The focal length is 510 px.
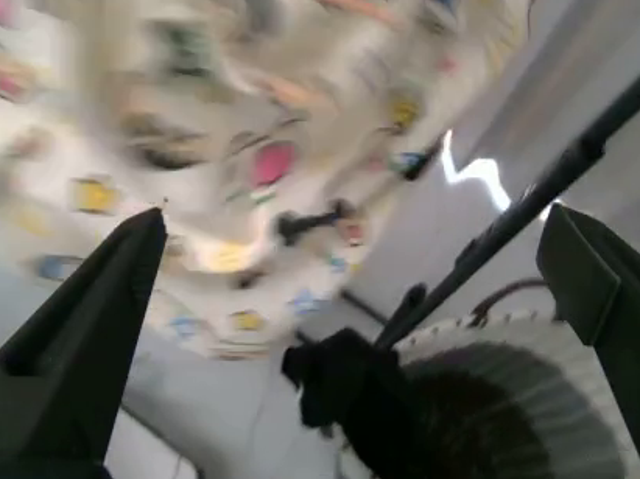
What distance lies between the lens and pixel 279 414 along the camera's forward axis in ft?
3.334

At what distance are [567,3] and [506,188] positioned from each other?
1.562ft

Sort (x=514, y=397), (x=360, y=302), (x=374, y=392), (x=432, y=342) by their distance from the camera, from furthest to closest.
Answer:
(x=360, y=302)
(x=514, y=397)
(x=432, y=342)
(x=374, y=392)

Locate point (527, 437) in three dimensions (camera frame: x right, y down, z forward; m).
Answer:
(0.391, 0.376, 0.954)

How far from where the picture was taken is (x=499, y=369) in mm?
912

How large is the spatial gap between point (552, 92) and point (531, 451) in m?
0.718

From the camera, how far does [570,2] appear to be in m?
0.902

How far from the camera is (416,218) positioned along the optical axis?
1.297 meters

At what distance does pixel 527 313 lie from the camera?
2.307ft

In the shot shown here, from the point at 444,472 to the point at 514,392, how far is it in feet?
0.705

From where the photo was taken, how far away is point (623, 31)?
887 millimetres

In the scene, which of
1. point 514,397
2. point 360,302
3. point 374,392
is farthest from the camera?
point 360,302

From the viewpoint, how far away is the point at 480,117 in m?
1.189

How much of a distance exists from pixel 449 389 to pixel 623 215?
585 mm

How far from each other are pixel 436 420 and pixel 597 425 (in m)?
0.287

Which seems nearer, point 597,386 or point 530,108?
point 597,386

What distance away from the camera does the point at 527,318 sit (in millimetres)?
707

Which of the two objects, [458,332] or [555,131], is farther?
[555,131]

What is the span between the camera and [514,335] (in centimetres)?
78.0

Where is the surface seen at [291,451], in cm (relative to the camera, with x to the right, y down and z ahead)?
(-5.7, 41.6, 98.6)

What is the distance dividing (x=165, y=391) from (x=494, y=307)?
2.146ft

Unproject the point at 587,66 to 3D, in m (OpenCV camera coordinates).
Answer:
(0.516, -0.336, 0.963)
